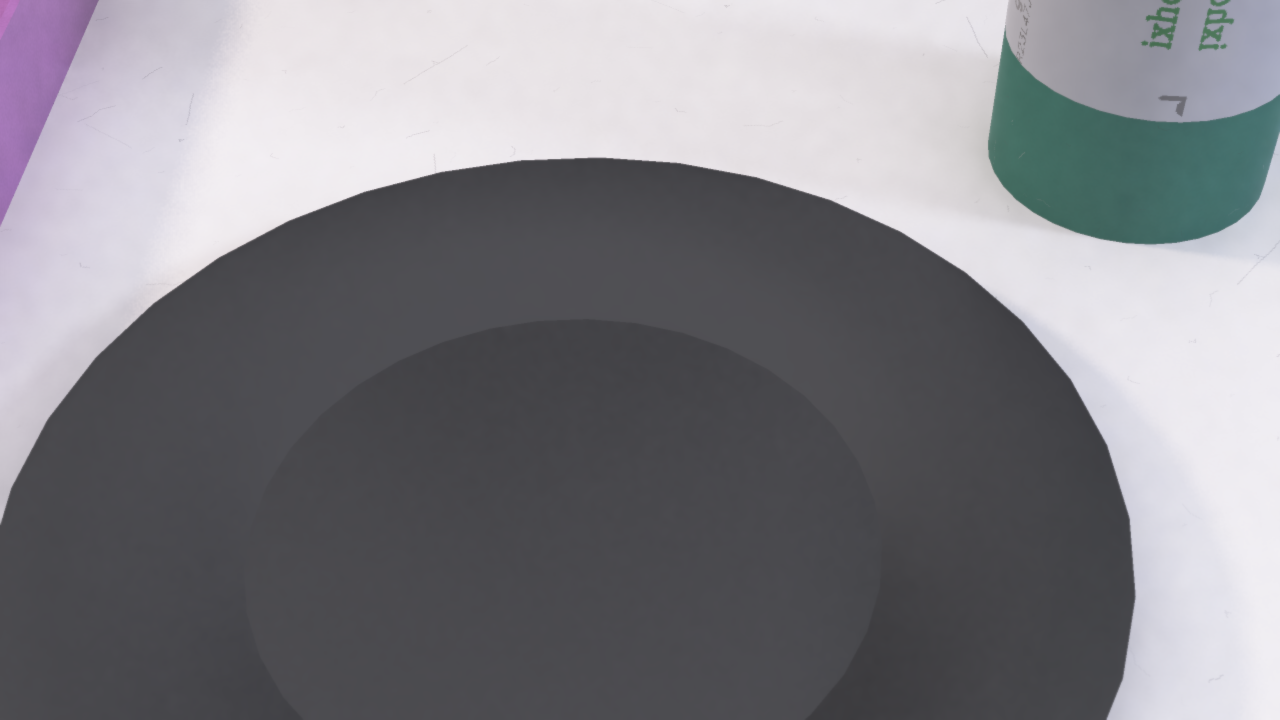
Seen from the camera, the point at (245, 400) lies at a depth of 41.5 cm.
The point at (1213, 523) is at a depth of 39.3 cm.
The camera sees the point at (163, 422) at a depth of 40.7 cm.
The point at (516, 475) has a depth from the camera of 40.3 cm.
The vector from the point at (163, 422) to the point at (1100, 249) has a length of 24.3 cm.
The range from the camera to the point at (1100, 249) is 46.1 cm.
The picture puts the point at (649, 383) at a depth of 42.3 cm.
